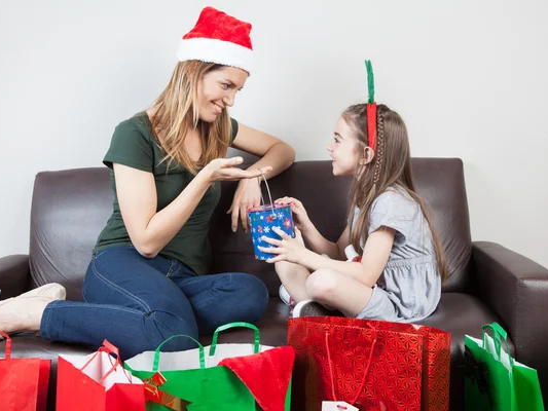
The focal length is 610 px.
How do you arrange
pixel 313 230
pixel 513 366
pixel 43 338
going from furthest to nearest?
pixel 313 230 → pixel 43 338 → pixel 513 366

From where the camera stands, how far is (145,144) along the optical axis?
5.85ft

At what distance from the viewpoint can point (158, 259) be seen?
183 centimetres

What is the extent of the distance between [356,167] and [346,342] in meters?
0.66

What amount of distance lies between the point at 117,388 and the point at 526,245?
5.60 ft

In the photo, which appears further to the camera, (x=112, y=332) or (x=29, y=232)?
(x=29, y=232)

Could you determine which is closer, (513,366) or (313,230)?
(513,366)

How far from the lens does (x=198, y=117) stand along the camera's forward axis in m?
1.92

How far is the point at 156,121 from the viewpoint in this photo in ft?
6.09

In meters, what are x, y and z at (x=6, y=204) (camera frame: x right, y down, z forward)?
(-1.07, 0.00, 2.46)

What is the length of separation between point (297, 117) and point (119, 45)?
2.45 feet

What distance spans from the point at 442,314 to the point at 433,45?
42.3 inches

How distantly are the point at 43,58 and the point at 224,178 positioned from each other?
1163 mm

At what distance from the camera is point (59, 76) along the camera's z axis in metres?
2.41

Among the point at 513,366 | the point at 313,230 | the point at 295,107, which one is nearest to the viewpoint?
the point at 513,366

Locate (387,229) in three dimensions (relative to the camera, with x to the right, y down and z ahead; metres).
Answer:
(0.32, 0.07, 1.74)

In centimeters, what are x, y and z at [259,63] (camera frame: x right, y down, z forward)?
(-6, -55, 236)

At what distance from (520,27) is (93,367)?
190cm

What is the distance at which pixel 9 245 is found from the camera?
2.48m

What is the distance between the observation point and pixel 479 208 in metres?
2.36

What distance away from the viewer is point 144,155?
69.4 inches

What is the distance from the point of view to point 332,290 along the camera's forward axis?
162cm

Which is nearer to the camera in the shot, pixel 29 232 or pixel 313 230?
pixel 313 230
